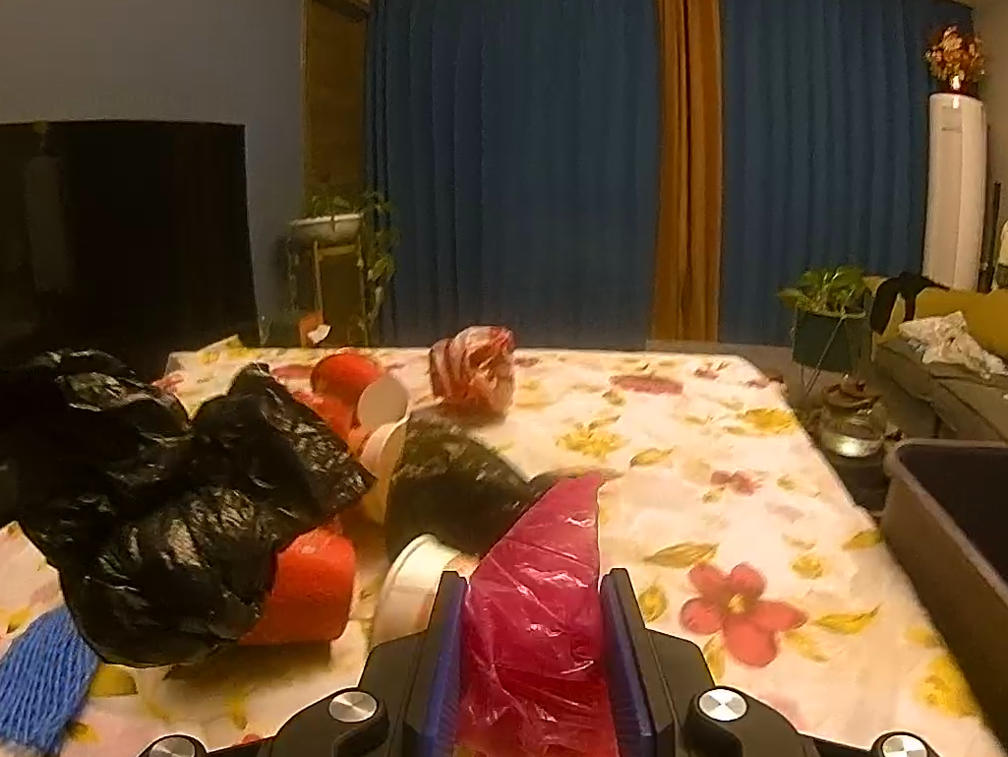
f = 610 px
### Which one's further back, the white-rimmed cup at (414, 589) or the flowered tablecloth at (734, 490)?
the flowered tablecloth

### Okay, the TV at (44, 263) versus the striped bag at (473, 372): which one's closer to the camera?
the striped bag

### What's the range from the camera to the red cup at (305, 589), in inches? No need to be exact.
10 inches

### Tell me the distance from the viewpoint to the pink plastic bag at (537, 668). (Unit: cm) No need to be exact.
11 centimeters

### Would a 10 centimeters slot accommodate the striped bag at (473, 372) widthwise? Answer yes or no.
yes

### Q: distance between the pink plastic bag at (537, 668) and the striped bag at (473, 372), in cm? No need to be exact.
44 centimeters

